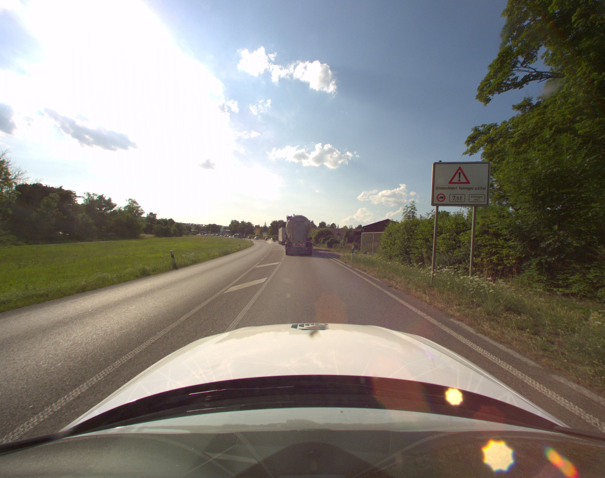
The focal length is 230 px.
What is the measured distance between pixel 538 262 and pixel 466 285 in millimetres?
2843

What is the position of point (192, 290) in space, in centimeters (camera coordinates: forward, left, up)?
(689, 348, -159)

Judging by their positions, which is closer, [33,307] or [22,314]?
[22,314]

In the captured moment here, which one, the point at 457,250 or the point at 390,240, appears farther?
the point at 390,240

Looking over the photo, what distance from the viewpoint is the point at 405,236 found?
1352 centimetres

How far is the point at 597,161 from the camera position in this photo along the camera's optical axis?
9686 mm

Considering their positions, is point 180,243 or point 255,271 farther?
point 180,243

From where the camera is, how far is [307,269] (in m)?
11.1

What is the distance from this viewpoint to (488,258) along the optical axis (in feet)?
25.9

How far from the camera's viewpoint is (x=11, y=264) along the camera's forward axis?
55.1ft

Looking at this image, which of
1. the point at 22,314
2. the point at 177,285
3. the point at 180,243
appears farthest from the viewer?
the point at 180,243

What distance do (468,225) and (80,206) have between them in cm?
8686

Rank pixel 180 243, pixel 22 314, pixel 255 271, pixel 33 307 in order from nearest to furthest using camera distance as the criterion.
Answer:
pixel 22 314 < pixel 33 307 < pixel 255 271 < pixel 180 243

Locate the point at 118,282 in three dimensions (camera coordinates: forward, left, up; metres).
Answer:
(8.71, 7.25, -1.70)

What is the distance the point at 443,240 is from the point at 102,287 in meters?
13.4

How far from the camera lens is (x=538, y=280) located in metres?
6.51

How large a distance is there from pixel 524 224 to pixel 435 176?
2787 mm

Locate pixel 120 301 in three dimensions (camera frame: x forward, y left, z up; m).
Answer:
(5.80, 4.76, -1.61)

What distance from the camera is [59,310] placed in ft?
17.0

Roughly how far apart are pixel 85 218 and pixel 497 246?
245 ft

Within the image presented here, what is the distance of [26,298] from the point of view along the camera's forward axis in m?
6.08

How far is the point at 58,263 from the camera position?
1732 cm

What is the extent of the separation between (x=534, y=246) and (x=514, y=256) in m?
0.53
